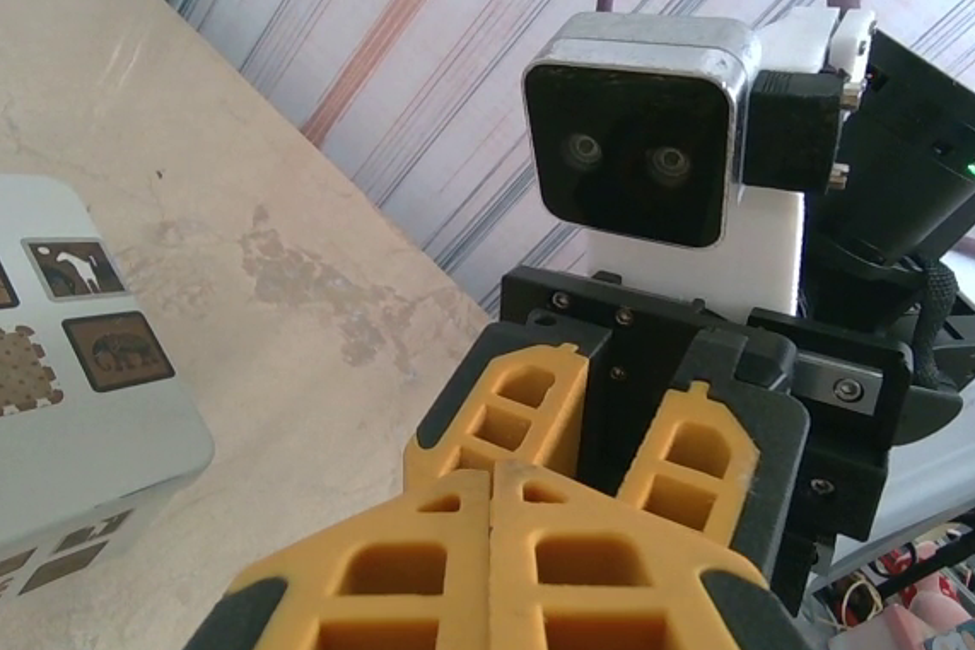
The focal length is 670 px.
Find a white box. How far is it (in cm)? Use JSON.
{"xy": [72, 427], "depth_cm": 26.2}
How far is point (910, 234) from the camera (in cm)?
17.7
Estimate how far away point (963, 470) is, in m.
0.37
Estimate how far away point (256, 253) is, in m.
0.54
